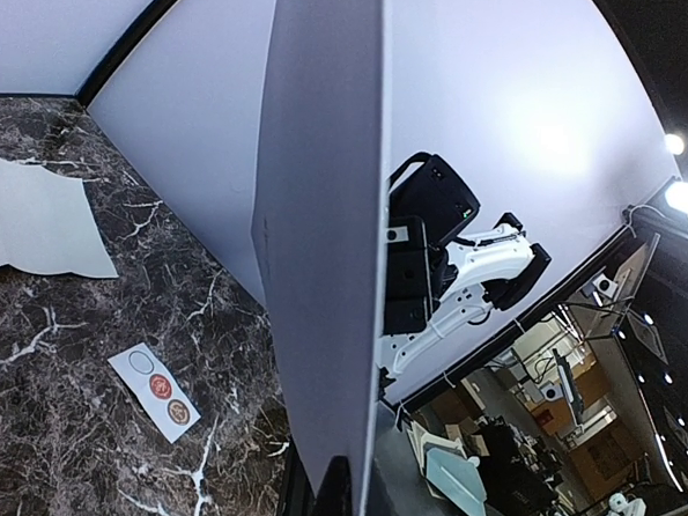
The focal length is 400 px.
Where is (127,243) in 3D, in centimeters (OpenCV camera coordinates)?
(-31.9, -2.1, 52.6)

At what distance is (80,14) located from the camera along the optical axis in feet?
1.589

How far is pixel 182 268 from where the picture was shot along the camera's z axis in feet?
1.988

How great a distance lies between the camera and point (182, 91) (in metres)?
0.710

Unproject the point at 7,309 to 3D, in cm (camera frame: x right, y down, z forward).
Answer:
(-33.0, 5.0, 28.9)

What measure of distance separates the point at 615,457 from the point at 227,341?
18.942ft

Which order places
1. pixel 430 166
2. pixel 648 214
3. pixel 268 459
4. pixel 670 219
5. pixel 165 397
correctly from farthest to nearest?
pixel 648 214
pixel 670 219
pixel 268 459
pixel 165 397
pixel 430 166

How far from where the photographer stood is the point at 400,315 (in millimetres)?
232

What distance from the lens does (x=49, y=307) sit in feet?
1.113

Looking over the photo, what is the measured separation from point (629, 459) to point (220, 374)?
585.6 cm

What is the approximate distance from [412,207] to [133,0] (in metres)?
0.699

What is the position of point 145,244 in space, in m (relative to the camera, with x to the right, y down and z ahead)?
(-0.308, -0.021, 0.562)

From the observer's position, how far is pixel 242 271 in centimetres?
80.1

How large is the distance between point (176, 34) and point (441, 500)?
44.96 inches

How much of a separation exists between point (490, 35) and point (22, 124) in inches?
32.80

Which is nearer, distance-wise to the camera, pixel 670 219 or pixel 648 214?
pixel 670 219

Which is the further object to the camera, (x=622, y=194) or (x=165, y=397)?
(x=622, y=194)

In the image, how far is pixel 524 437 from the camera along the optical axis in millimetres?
3181

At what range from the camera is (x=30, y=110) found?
0.479 m

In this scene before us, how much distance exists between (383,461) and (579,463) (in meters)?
5.316

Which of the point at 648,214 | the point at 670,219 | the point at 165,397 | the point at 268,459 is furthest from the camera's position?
the point at 648,214

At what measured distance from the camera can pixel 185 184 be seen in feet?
2.496

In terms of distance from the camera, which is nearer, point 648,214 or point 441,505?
point 648,214
